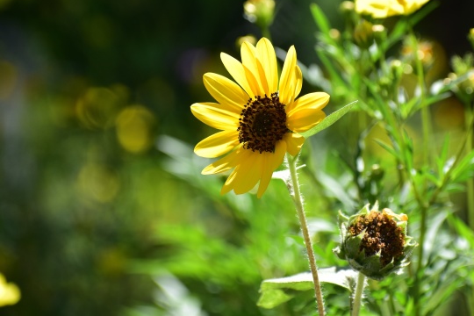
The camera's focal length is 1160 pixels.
The sunflower at <254, 117> length?

around 7.5 cm

